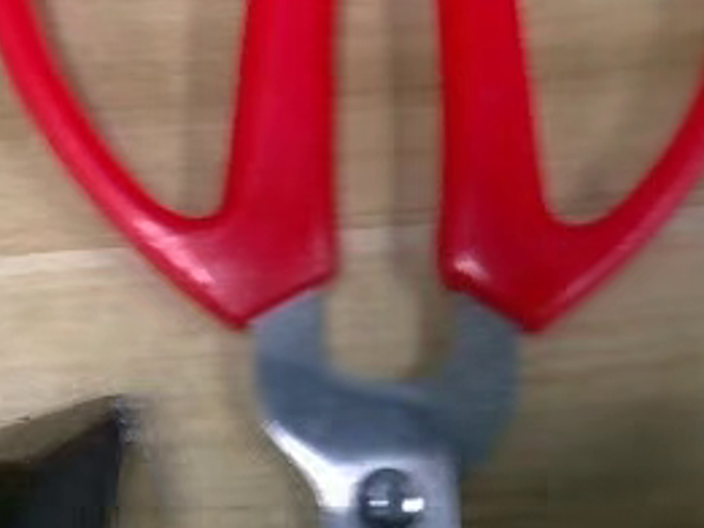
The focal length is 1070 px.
the point at <494, 507> depth value = 110 mm
depth of the point at <343, 499> = 104 mm
the point at <667, 127>-the point at <368, 424> closer to camera = the point at <368, 424>
the point at <1, 195> z distance from camera = 119 mm
